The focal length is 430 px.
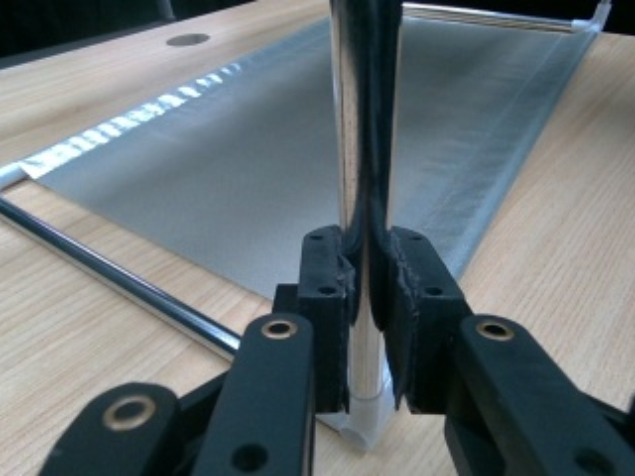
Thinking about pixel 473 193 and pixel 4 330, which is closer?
pixel 4 330

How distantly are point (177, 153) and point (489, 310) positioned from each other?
216mm

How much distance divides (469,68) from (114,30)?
5.615 ft

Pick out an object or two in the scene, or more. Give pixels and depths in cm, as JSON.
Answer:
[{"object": "white corner joint", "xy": [366, 421], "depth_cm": 11.5}, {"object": "silvery sheet", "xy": [296, 149], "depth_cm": 28.0}, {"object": "wooden table", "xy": [614, 229], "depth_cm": 20.4}]

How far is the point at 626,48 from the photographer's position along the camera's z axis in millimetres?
400

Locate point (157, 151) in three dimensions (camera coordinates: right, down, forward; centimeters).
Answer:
(-10.7, -5.8, 28.9)

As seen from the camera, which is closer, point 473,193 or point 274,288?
point 274,288

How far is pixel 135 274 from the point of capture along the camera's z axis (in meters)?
0.20

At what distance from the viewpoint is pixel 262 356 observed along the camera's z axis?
0.213 ft

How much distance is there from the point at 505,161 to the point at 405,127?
0.07 metres

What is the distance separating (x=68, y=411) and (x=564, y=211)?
0.23 meters

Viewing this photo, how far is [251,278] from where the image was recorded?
192mm

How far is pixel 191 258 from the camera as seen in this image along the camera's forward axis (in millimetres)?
205

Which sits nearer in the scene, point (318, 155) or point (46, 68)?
point (318, 155)

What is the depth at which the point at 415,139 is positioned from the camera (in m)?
0.28

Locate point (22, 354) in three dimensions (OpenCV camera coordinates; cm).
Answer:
(-11.5, 4.5, 16.8)

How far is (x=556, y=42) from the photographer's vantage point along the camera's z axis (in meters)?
0.42

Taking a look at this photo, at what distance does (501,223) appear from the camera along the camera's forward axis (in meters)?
0.21
